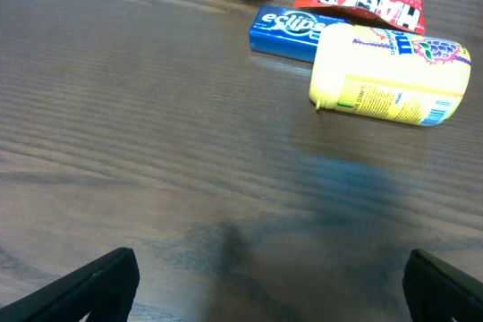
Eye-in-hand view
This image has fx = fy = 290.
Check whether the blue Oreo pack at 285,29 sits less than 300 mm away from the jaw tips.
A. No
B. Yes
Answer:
B
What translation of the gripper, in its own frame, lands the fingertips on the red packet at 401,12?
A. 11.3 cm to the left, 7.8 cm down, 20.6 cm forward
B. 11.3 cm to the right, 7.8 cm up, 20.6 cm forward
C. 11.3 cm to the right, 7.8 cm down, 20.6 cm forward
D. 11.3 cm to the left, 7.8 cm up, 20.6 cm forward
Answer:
B
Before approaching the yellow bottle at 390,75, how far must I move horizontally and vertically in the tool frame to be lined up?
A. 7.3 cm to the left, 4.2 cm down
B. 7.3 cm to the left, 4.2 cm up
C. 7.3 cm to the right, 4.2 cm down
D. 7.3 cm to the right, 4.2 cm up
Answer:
D
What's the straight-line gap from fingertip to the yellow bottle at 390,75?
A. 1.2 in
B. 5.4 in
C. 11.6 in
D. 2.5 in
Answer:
B
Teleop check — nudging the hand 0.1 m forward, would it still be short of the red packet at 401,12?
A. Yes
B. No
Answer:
A
